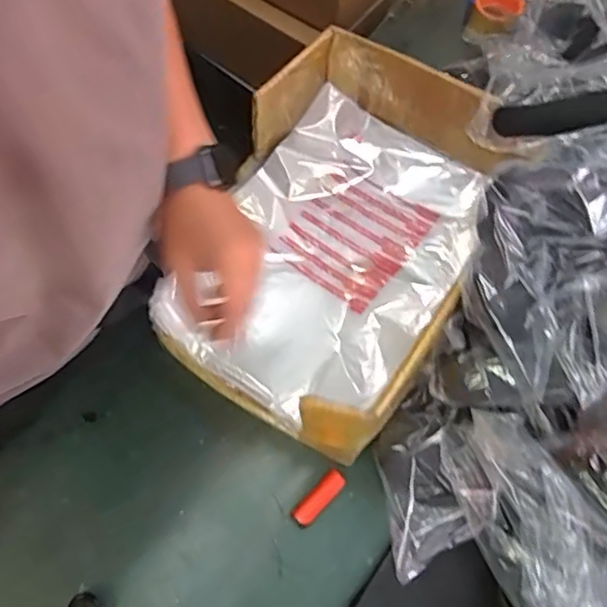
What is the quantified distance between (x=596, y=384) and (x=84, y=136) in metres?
0.469

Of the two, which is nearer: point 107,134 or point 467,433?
point 107,134

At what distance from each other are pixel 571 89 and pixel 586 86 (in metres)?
0.013

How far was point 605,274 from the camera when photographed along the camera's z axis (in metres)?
0.518

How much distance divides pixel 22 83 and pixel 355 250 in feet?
1.832

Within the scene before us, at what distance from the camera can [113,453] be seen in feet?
2.441

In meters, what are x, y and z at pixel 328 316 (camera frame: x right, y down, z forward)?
(0.030, 0.016, 0.740)

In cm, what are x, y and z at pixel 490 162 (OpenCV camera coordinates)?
(22.1, -16.7, 72.5)

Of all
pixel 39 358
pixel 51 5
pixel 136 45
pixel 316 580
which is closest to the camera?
pixel 51 5

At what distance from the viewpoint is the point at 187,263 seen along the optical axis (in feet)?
1.685

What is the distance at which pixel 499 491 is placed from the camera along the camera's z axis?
0.592m

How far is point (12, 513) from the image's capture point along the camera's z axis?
2.278 feet

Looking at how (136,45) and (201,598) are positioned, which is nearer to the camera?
(136,45)

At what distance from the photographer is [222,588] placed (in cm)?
69.1

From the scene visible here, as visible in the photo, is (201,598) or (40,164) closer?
(40,164)

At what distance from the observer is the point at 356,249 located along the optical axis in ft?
2.568

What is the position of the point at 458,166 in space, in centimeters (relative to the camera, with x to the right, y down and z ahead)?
(19.9, -17.6, 78.9)

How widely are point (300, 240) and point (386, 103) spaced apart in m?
0.210

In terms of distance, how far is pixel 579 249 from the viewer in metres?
0.551

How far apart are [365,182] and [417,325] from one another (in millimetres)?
208

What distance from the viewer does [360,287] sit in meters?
0.757

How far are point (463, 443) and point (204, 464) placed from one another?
312 mm

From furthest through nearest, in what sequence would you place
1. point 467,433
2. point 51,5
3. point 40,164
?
point 467,433
point 40,164
point 51,5
